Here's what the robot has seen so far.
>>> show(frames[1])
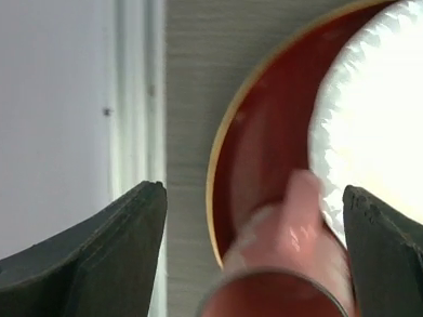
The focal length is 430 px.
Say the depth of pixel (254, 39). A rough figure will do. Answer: It's about 0.31 m away.
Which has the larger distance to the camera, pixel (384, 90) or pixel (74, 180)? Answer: pixel (74, 180)
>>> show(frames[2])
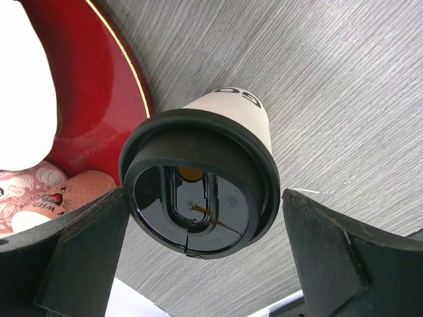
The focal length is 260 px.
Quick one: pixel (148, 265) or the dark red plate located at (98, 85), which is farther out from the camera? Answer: Pixel (148, 265) is farther.
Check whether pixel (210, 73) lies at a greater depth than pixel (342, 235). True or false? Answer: true
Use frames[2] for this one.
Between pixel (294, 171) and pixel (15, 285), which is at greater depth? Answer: Pixel (294, 171).
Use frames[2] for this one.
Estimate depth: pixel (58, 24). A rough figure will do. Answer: Estimated at 0.22 m.
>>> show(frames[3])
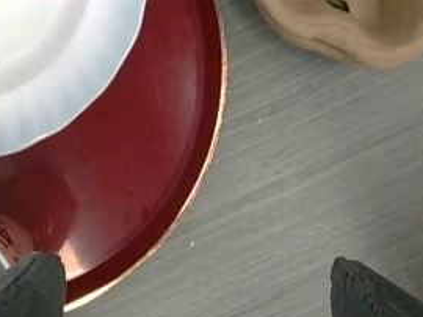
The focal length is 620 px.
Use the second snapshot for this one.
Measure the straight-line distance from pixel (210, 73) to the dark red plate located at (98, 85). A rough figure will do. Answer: The distance is about 0.11 m.
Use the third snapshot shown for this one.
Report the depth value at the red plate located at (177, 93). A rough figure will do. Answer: Its depth is about 0.37 m.
